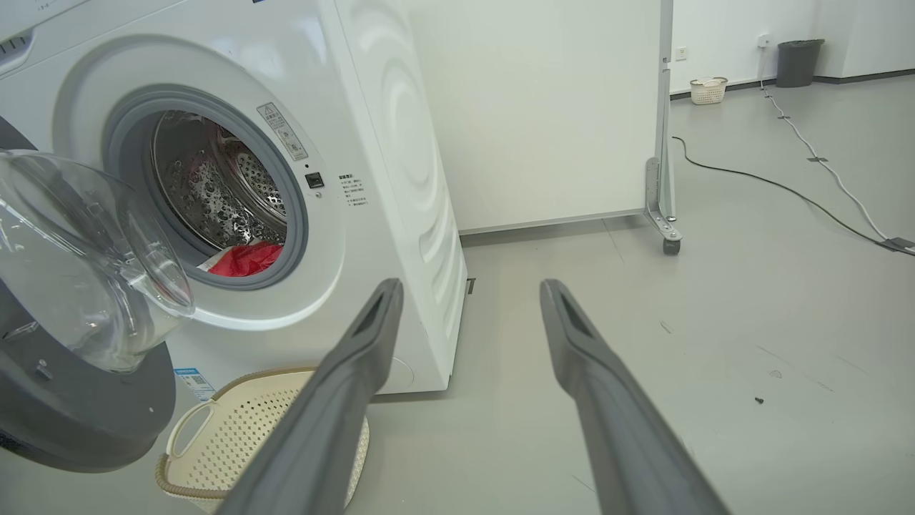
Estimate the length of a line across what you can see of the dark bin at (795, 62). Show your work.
Real size ≈ 24.6 cm
Endpoints: (777, 62), (815, 64)
Apparent size = sqrt((815 - 777)^2 + (64 - 62)^2) = 38 px
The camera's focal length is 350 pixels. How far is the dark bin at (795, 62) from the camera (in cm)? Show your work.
Distance = focal length * real size / apparent size = 350 * 24.6 / 38 = 226.6 cm
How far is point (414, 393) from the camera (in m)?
0.765
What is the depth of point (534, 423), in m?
0.646
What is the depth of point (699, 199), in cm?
125.5
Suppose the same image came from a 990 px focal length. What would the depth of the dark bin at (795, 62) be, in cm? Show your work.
Distance = focal length * real size / apparent size = 990 * 24.6 / 38 = 640.9 cm
